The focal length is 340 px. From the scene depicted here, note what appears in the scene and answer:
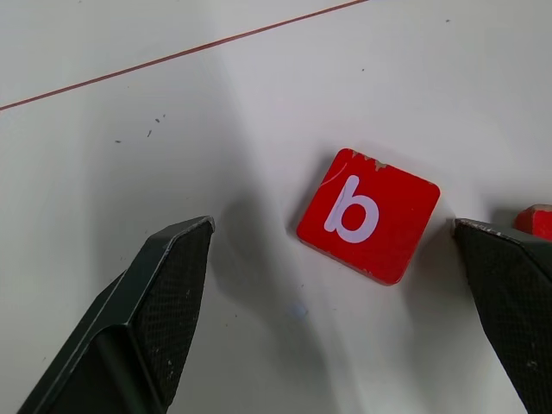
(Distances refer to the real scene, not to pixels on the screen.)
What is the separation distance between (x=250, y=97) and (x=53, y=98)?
0.08m

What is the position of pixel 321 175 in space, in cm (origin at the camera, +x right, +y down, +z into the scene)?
(1.7, -1.0, 11.4)

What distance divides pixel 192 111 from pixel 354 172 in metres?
0.06

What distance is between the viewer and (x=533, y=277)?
6.6 cm

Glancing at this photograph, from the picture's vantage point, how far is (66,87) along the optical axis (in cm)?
13.6

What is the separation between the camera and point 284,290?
0.10 meters

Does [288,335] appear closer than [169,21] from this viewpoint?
Yes

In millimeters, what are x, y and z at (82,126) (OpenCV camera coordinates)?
(-72, -31, 129)

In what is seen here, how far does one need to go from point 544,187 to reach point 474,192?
0.02 meters

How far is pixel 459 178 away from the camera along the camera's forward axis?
109 mm

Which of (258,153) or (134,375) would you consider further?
(258,153)

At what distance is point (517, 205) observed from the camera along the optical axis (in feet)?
0.34

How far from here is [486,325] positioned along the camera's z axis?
8.1 cm

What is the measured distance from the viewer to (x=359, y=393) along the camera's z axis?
0.305 ft

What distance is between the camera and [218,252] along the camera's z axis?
108 mm

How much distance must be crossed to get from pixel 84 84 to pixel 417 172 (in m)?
0.13

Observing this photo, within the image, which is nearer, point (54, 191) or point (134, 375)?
point (134, 375)

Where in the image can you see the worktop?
(129,129)
